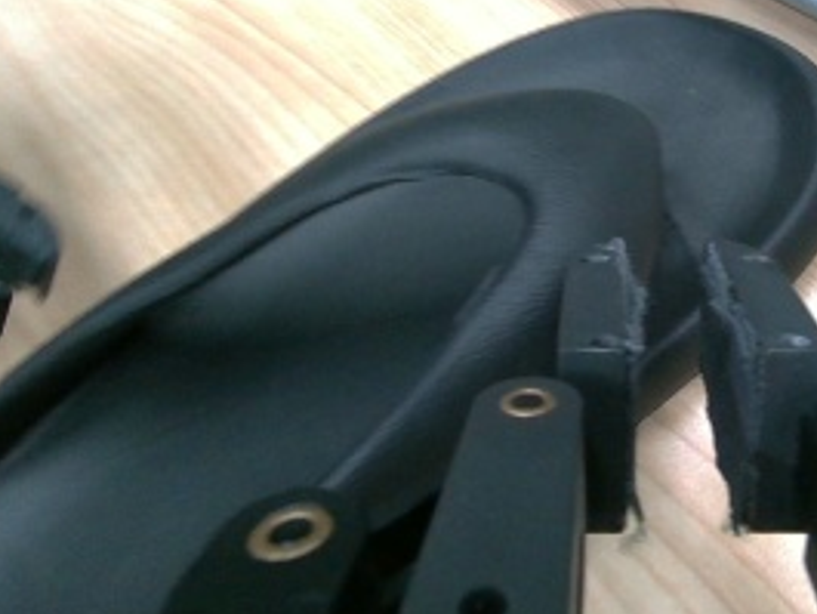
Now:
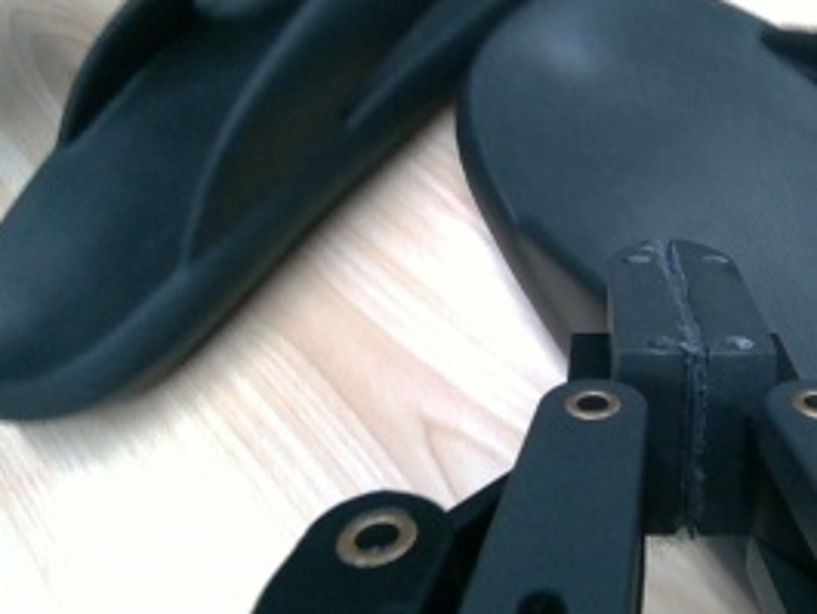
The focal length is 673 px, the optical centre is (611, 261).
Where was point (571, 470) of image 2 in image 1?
on the gripper
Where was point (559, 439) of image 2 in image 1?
on the gripper
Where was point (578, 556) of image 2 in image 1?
on the gripper
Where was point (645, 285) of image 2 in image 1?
on the gripper
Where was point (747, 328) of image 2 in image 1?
on the gripper
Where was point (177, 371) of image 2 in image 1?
out of view
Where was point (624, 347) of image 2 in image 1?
on the gripper
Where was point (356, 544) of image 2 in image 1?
on the gripper
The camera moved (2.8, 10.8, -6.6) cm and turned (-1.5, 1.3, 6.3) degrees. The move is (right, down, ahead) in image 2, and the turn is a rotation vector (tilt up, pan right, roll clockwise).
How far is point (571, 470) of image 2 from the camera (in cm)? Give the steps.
Match in image 1: it moves with the camera, so can't triangulate
Estimated depth ≈ 6.2 cm
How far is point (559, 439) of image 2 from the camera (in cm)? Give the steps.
Match in image 1: it moves with the camera, so can't triangulate
Estimated depth ≈ 6.7 cm
